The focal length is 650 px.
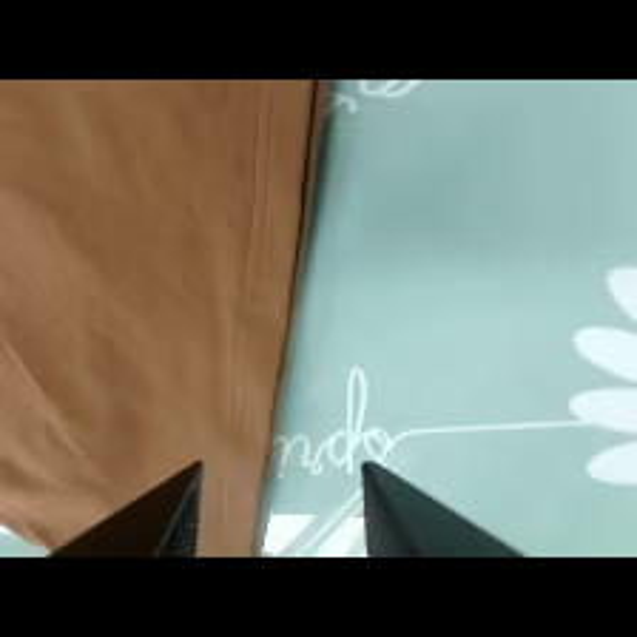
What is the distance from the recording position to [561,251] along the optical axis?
0.195 m

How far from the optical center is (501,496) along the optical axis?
0.237m

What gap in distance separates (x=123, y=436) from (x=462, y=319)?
192 millimetres

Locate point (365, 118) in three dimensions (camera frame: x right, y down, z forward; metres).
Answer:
(0.029, -0.077, 0.212)

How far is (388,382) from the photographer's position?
0.246m

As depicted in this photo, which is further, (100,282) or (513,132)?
(100,282)

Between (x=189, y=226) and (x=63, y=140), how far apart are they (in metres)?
0.069

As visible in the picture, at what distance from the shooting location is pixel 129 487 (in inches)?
13.83

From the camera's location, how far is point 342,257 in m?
0.236

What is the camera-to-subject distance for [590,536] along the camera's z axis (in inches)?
8.80

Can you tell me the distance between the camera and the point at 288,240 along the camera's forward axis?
0.795 feet

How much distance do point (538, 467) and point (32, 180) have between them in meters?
0.241

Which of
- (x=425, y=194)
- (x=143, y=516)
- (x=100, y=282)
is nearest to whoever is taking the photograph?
(x=143, y=516)

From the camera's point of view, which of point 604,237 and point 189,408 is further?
point 189,408

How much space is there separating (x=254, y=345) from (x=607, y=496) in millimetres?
140

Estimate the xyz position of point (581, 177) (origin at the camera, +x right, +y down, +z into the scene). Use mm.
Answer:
(86, -50, 185)

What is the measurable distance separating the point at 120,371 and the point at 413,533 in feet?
0.671

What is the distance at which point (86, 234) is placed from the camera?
293 millimetres

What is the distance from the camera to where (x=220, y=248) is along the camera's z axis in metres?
0.259

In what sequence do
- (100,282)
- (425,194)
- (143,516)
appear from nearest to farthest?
(143,516)
(425,194)
(100,282)

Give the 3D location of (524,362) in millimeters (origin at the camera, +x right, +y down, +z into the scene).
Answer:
(81, 3, 213)

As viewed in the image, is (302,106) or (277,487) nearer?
(302,106)

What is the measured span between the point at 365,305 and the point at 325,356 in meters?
0.030
